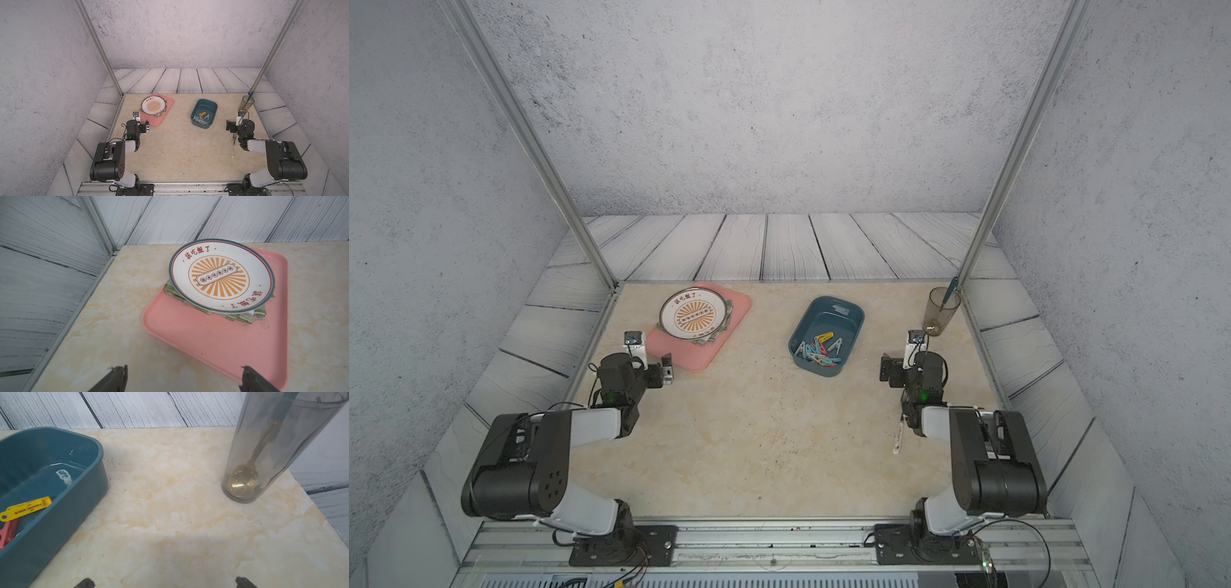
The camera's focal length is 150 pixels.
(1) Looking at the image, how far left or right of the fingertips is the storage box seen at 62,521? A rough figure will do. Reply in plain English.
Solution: Best guess: 122 millimeters to the left.
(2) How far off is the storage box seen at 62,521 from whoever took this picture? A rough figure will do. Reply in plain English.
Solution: Maybe 169 millimeters.
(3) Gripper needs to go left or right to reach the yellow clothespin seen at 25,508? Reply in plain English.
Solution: Going by the photo, left.
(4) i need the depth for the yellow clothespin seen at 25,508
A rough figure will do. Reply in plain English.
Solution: About 210 millimeters.
